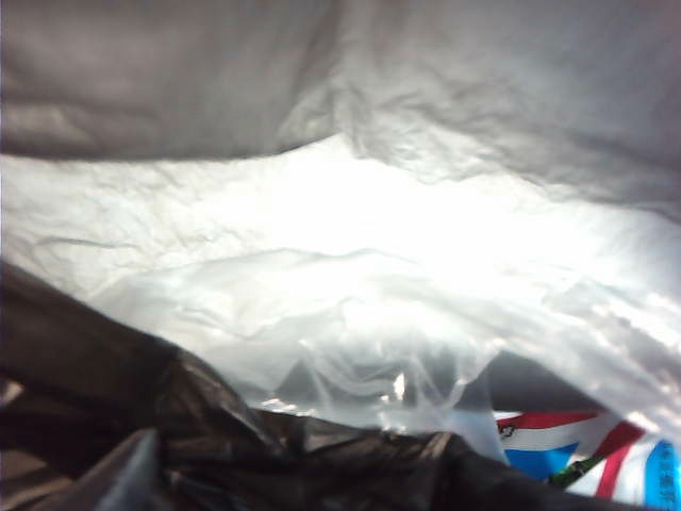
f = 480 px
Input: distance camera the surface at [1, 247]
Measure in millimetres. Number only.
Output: 308
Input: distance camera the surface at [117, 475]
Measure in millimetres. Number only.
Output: 80
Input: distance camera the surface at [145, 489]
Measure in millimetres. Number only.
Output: 92
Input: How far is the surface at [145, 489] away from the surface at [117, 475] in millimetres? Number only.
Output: 14
